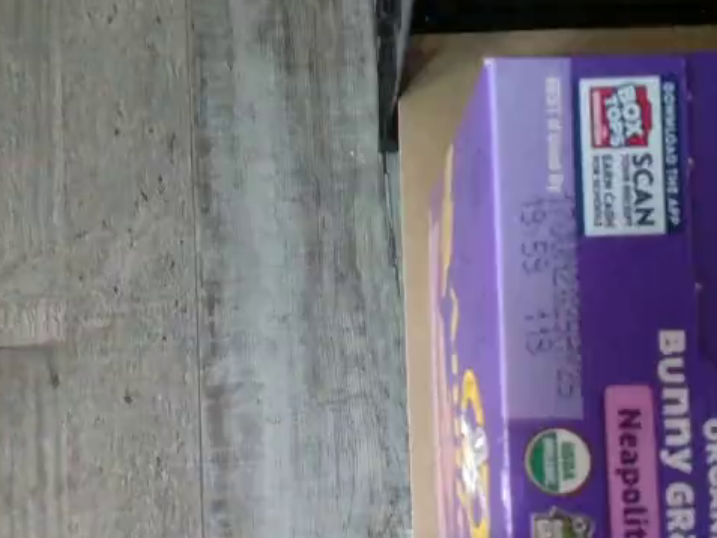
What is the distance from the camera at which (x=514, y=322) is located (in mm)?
138

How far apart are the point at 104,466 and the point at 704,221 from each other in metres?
0.326

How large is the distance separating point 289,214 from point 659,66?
0.934 feet

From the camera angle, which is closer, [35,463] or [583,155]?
[583,155]

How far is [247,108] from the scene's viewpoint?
1.363ft

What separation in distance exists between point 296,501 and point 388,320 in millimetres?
89

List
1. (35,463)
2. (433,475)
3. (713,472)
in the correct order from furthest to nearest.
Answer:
(35,463)
(433,475)
(713,472)

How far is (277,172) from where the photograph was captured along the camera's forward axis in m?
0.414

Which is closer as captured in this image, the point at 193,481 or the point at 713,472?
the point at 713,472

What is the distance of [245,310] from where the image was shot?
40.9 cm

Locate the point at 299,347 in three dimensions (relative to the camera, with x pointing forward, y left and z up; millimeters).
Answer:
(409, 26, -35)

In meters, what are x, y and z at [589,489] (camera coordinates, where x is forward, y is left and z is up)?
(0.136, -0.035, -0.033)

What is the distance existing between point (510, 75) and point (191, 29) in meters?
0.305

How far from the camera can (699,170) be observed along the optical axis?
138mm

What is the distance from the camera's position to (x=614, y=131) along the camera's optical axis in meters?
0.138

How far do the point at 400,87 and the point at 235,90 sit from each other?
10.3 centimetres

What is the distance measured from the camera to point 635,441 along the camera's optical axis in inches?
5.34

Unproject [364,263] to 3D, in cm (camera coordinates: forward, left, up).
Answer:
(41.2, -0.3, 0.2)

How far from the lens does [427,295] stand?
13.06 inches

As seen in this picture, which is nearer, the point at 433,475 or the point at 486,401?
the point at 486,401

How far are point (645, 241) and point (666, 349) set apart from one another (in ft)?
0.055

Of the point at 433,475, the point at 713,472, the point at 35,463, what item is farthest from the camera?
the point at 35,463

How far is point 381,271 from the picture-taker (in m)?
0.412
